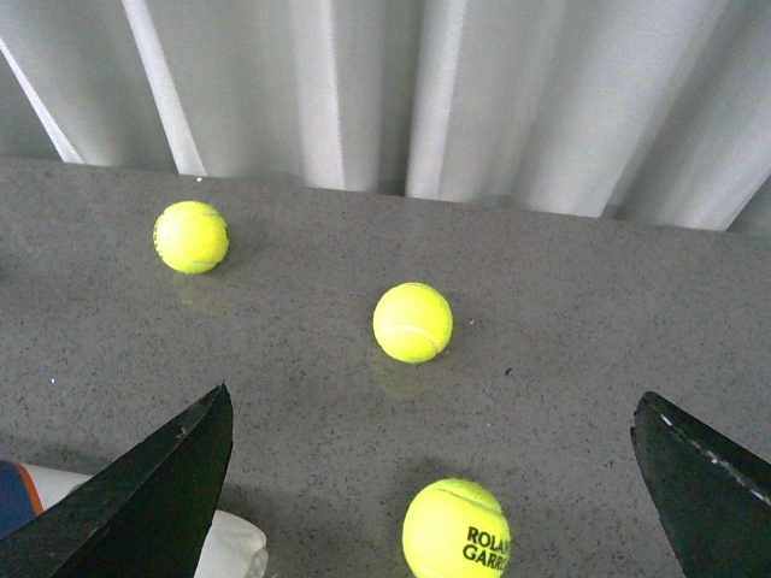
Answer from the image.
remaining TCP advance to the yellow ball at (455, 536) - 4 inches
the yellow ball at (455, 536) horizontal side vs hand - right
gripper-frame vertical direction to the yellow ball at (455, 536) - down
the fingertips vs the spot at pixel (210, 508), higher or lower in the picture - higher
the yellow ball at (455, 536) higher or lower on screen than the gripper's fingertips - lower
